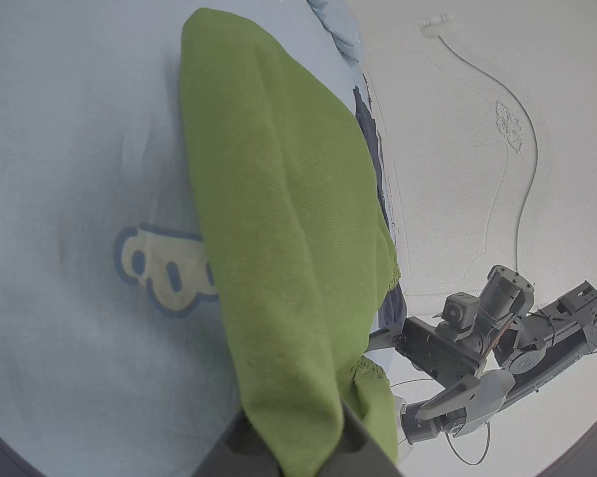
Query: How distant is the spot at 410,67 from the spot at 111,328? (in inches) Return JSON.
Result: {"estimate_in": 50.3}
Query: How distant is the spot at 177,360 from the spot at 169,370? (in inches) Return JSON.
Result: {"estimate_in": 0.2}
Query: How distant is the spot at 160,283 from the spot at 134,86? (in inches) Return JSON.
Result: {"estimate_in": 3.4}
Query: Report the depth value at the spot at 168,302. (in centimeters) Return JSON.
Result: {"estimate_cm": 7.9}
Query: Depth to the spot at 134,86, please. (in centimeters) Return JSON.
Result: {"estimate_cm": 7.3}
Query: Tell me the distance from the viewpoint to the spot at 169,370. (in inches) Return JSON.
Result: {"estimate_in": 2.8}
